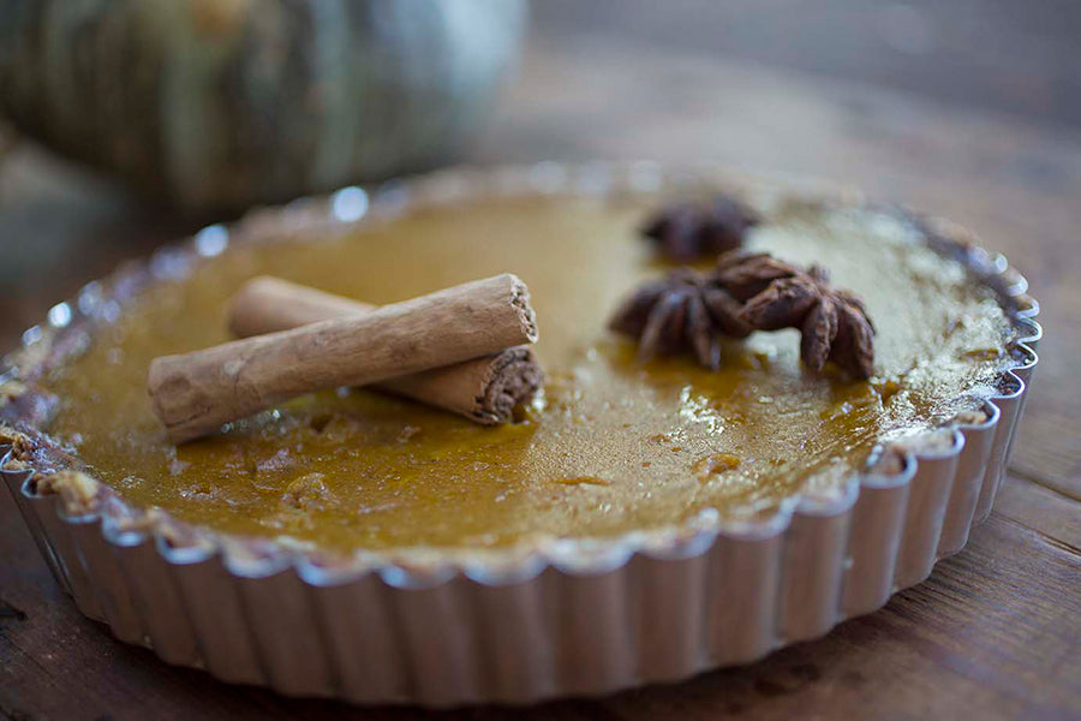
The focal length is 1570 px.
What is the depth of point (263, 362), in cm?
30.2
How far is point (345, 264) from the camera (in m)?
0.377
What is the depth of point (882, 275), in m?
0.342
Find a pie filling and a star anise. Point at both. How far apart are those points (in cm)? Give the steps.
Pie filling: pixel (583, 406), depth ≈ 30.6 cm
Star anise: pixel (801, 309), depth ≈ 30.8 cm
Offset across the image ≈ 4.7 cm
Depth offset = 30.8 - 30.6 = 0.2 cm
Straight-line distance = √(offset across the image² + depth offset²) = √(4.7² + 0.2²) = 4.7 cm
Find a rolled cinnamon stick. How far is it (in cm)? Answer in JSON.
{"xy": [339, 352], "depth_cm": 30.0}
